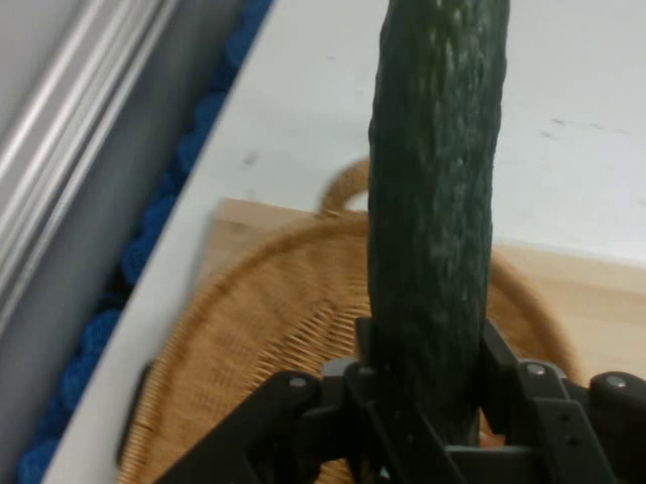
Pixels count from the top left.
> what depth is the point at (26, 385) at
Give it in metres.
0.597m
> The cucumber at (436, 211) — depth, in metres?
0.141m
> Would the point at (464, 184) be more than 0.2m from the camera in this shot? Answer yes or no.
no
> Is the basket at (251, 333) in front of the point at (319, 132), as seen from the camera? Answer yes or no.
yes
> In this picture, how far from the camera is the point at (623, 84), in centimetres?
51.4cm
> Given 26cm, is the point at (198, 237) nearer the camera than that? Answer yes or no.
no
